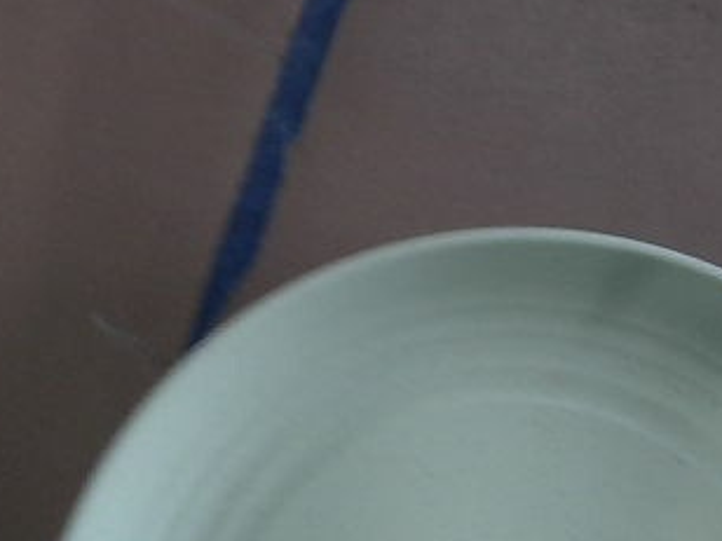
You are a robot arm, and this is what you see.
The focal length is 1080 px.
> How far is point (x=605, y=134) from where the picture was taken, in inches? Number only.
11.0
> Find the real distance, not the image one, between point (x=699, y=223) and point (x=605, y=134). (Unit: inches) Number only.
1.3
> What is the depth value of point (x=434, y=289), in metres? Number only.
0.253
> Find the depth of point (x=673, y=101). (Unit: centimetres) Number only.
28.1
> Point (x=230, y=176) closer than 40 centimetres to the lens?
yes
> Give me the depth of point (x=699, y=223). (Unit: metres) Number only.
0.279
